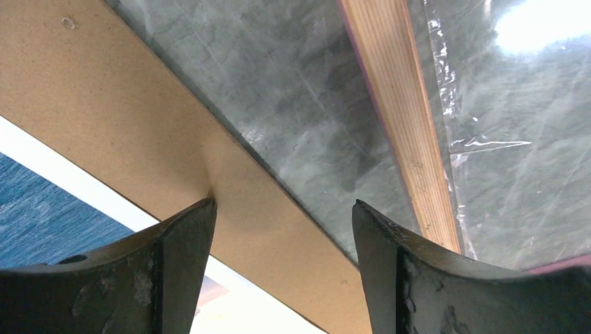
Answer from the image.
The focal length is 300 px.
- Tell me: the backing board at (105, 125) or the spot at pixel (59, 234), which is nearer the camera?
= backing board at (105, 125)
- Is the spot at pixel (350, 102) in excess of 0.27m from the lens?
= No
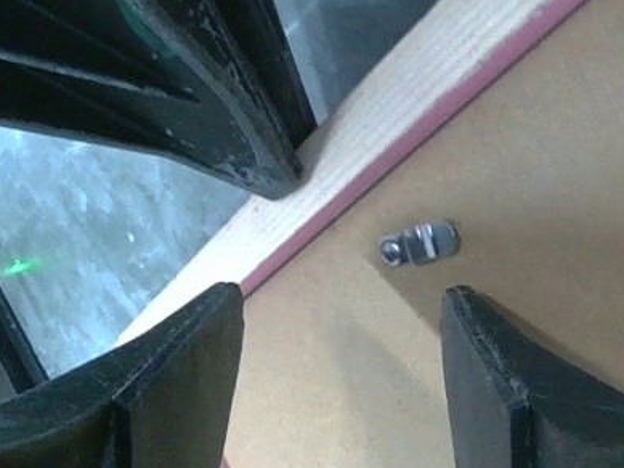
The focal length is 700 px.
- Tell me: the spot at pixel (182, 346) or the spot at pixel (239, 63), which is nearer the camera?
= spot at pixel (182, 346)
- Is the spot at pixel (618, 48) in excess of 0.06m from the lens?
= Yes
